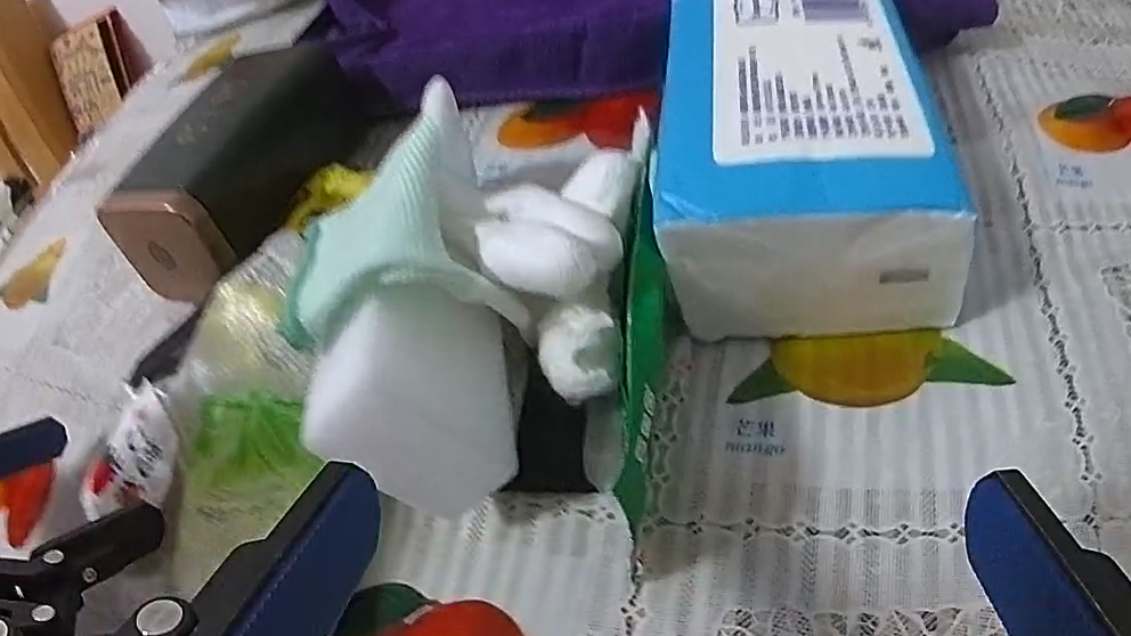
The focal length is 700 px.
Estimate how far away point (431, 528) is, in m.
0.191
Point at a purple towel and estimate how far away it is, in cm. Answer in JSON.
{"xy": [539, 1], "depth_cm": 41.0}
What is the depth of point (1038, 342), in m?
0.204
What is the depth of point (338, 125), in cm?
31.4
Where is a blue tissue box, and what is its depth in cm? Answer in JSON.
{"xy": [812, 202], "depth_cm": 18.2}
